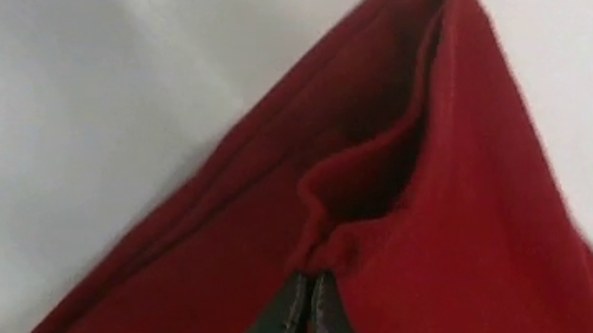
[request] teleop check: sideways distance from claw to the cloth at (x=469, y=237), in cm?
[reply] 5.2 right
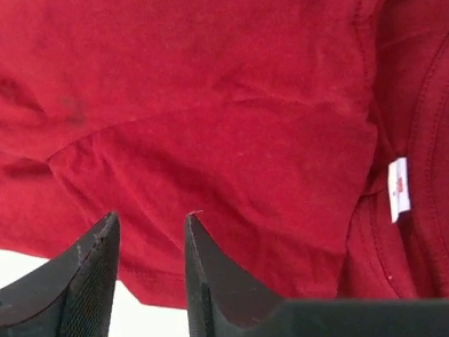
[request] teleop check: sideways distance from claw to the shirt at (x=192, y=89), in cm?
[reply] 1.8 right
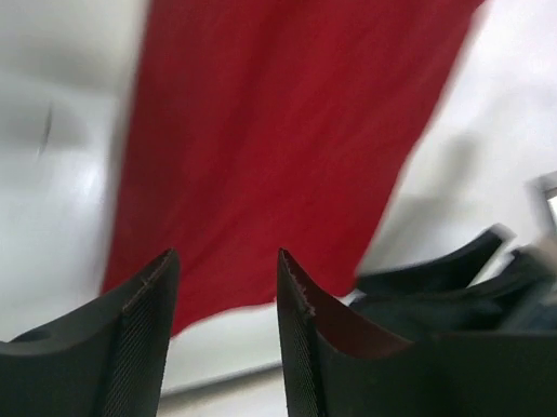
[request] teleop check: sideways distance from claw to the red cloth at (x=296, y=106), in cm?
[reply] 3.2 right
